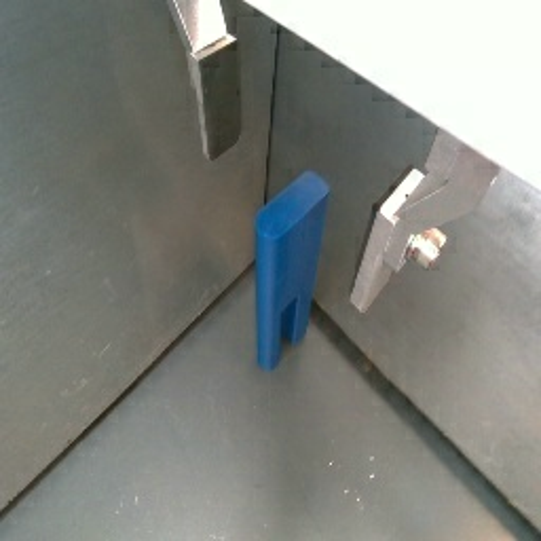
What's the range from the camera to the point at column 212, row 187? Use cm. Just the number.
=> 23.3
What's the range from the camera to the point at column 392, row 159? Use cm. Just the number.
=> 21.2
What's the range from the camera to the point at column 339, row 172? Use cm. Just the number.
=> 22.9
What's the range from the camera to the point at column 225, row 423? Use cm. Just the number.
=> 20.6
What's the range from the camera to the point at column 237, row 379? Use cm. Just the number.
=> 21.9
What's the range from the camera to the point at column 115, row 472? Use cm. Just the number.
=> 19.2
What distance is the point at column 89, row 39 from the camera at? Use cm. Just the number.
=> 18.8
